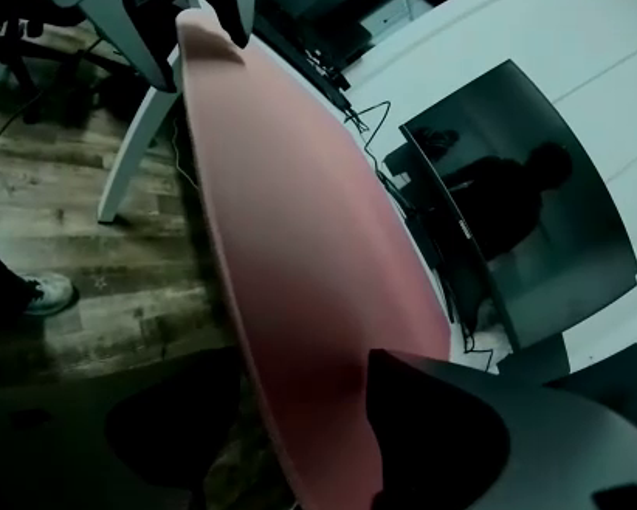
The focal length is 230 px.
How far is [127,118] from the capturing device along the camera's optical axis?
0.842 m

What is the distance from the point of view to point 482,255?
0.462m

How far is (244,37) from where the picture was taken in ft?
0.440

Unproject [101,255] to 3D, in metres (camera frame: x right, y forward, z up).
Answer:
(-0.713, 0.604, -0.016)

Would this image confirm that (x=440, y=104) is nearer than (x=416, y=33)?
Yes

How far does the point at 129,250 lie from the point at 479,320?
1.104 metres

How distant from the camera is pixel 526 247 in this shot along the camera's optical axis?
0.415m

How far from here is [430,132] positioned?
1.641 feet

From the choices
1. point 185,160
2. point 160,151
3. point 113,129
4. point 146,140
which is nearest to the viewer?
point 146,140

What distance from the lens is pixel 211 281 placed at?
931 millimetres

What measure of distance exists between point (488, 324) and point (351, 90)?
91.6 centimetres

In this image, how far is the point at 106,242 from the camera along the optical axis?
63.0cm

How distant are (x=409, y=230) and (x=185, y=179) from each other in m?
1.069

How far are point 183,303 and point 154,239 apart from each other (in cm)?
27.2

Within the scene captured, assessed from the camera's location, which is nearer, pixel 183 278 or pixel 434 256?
pixel 434 256

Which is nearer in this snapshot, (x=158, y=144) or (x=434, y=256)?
(x=434, y=256)

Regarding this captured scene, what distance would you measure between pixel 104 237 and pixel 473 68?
1399 millimetres

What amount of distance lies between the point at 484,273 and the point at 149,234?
1071 millimetres

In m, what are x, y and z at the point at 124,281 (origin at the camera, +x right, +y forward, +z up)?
(-0.639, 0.643, -0.100)

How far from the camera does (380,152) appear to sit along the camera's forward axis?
76.9cm

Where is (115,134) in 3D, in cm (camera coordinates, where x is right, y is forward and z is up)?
(-92.3, 76.8, 52.9)

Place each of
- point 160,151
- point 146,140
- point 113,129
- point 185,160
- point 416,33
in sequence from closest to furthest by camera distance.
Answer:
point 146,140 → point 416,33 → point 113,129 → point 160,151 → point 185,160

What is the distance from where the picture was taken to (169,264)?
0.808 m
